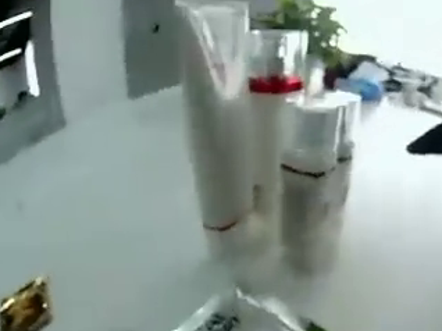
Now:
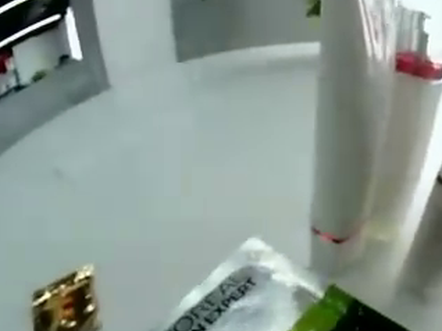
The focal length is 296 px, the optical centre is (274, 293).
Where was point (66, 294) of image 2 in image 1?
[25, 298]
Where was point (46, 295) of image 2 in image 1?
[10, 301]
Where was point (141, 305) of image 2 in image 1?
[82, 299]
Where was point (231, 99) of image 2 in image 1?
[167, 131]
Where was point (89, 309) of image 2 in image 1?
[44, 306]
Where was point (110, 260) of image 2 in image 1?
[60, 270]
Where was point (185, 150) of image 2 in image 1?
[123, 179]
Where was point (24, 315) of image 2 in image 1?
out of view
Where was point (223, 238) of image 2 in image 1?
[146, 244]
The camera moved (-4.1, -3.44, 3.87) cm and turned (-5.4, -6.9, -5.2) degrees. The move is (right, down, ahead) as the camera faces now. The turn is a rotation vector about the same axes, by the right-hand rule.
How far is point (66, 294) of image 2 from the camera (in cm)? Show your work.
Match in image 1: (25, 298)
Lens distortion: too large to triangulate
Depth ≈ 17.9 cm
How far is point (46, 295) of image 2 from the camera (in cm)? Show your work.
Match in image 1: (10, 301)
Lens distortion: too large to triangulate
Depth ≈ 18.0 cm
